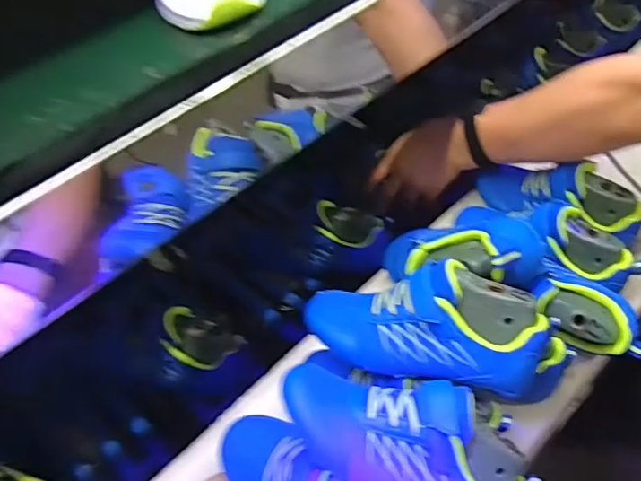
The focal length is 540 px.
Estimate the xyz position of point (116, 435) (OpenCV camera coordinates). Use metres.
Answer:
(-0.241, 0.238, 0.666)

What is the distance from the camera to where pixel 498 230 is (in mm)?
465

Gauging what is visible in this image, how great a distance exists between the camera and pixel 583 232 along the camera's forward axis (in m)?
0.526

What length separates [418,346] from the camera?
430 millimetres

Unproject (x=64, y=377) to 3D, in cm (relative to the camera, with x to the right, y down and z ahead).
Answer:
(-32.0, 17.8, 72.1)

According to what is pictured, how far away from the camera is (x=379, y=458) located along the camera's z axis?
384mm

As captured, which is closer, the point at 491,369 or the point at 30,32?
the point at 491,369

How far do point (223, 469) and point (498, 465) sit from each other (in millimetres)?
256

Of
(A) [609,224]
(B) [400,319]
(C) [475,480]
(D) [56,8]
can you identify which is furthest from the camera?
(D) [56,8]

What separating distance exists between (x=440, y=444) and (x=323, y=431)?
89mm

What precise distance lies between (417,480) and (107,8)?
2.898ft

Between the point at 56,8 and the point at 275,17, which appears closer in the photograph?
the point at 275,17

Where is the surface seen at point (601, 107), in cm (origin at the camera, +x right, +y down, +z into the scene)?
(27.4, -12.9, 50.3)

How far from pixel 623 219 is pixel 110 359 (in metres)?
0.630

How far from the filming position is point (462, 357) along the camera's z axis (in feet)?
1.358

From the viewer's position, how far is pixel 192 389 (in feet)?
2.087

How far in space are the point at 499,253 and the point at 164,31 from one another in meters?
0.325

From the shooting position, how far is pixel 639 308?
565mm

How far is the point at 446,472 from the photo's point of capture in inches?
14.94

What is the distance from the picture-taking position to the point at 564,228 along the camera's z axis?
0.533 meters

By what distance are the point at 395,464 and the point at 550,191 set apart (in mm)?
378

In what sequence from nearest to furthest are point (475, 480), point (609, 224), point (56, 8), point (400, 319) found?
point (475, 480), point (400, 319), point (609, 224), point (56, 8)

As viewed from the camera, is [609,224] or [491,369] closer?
[491,369]
